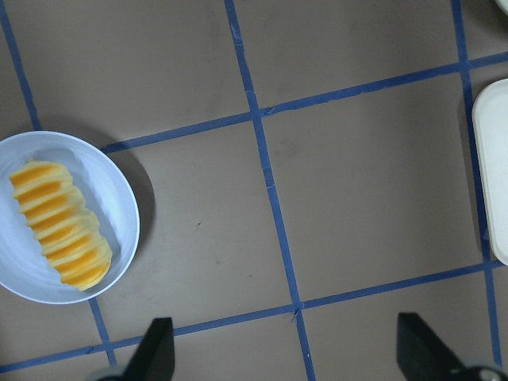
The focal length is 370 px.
**So is the bread closer to the fingertips, or the plate near column 27, row 274?**
the bread

